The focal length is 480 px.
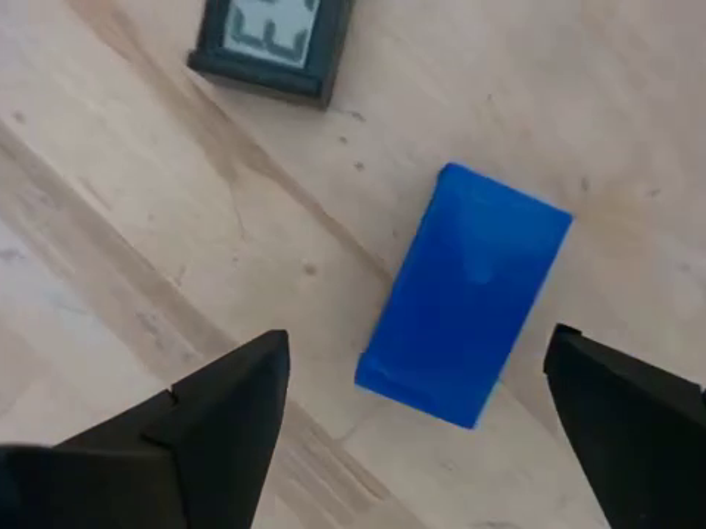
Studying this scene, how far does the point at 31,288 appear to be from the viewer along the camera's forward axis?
15.6 centimetres

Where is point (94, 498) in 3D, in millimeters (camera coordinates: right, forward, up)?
(-24, 45, -22)

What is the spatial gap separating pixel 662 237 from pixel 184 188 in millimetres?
144

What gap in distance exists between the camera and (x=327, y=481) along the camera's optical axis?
15.4 centimetres

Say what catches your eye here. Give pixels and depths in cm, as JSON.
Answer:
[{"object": "blue flat block", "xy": [465, 296], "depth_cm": 12.5}]

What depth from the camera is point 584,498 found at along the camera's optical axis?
0.482 ft

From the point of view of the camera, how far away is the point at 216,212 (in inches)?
5.82

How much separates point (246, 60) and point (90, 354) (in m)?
0.105

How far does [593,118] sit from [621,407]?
0.300 feet

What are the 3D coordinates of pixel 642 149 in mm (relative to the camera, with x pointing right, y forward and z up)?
(84, 134, 34)

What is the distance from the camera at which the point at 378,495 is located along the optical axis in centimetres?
15.3

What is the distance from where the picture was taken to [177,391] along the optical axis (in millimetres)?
74

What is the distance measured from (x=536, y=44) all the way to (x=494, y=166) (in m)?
0.036

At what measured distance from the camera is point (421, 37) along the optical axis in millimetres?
136

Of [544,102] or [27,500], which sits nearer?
[27,500]

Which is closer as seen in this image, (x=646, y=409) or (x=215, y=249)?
(x=646, y=409)

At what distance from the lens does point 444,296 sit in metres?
0.125
